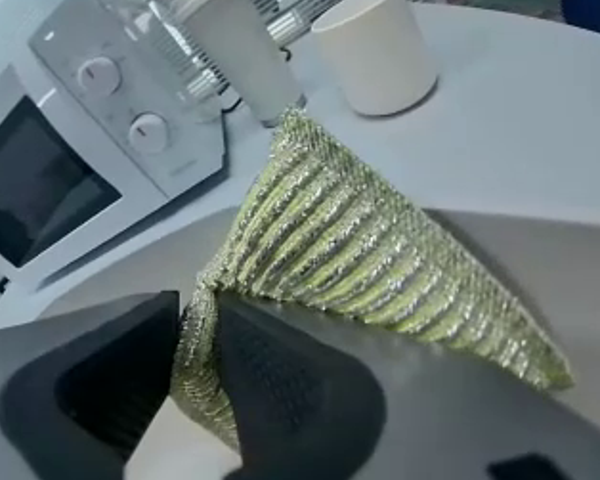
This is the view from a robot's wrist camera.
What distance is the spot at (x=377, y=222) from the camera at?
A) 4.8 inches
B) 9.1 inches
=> A
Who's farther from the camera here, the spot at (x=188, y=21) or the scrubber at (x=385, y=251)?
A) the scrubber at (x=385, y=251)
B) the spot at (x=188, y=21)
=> B
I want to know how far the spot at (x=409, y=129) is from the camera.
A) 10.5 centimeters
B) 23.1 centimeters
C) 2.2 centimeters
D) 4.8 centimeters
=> B
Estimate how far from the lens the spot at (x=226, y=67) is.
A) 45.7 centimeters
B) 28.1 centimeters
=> B
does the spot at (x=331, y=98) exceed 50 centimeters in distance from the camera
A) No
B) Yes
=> A
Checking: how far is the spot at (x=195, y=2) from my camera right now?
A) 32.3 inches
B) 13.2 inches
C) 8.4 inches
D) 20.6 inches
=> C
